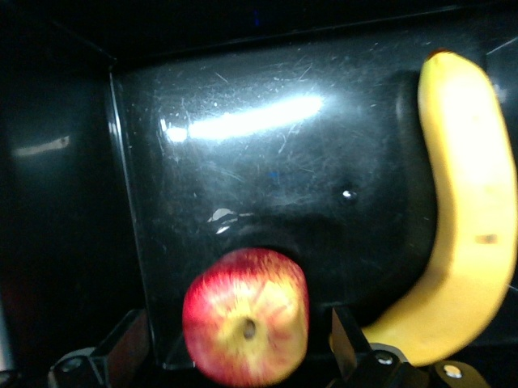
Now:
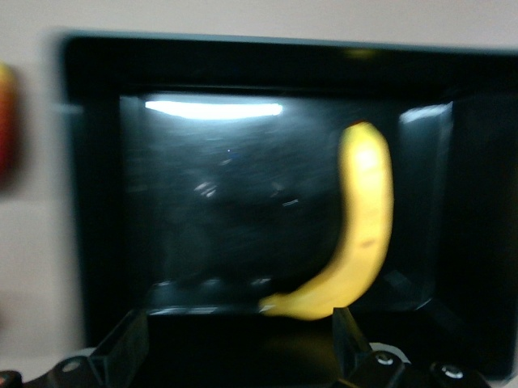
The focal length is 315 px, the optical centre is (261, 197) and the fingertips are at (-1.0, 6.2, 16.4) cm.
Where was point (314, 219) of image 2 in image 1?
[387, 212]
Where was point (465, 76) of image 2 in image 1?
out of view
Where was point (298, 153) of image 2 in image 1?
[346, 120]
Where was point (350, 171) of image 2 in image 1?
[439, 128]
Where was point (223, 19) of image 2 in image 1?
out of view
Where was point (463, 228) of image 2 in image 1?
out of view
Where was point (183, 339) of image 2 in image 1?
out of view
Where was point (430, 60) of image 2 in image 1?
out of view
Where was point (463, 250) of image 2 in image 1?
out of view
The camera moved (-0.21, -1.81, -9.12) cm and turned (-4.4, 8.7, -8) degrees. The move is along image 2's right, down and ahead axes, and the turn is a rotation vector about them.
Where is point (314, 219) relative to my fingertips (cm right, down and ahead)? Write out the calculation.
In image 1: (387, 212)
Lens distortion: small
With the camera's turn undone = (387, 212) rotated by (4.4, -8.7, 8) degrees = (333, 201)
Shift in x = 333 - 314 = 19 px
Pixels from centre = 333 - 261 = 72 px
Depth = (focal length * move right - pixels from centre * move ahead) / shift = (315 * (-0.21) - 72 * (-9.12)) / 19 = (-66.15 - (-656.64)) / 19 = 590.49 / 19 = 31.1 cm
Right of the camera = (x - centre x) * depth / focal length = (314 - 261) * 31.1 / 315 = 5.2 cm
Down from the camera = (y - centre y) * depth / focal length = (219 - 197) * 31.1 / 315 = 2.2 cm
Offset = (right, down, depth) - fingertips = (5.2, 2.2, 31.1) - (-1.0, 6.2, 16.4) = (6.2, -4.0, 14.7) cm
Between the fingers? no
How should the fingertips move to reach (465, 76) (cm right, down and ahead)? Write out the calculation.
In image 1: out of view, so can't triangulate
Depth ≈ 24.4 cm
Right of the camera ≈ 16.0 cm
Down from the camera ≈ -9.5 cm
Offset = (right, down, depth) - fingertips = (16.0, -9.5, 24.4) - (-1.0, 6.2, 16.4) = (17.0, -15.7, 8.0) cm
Between the fingers? no
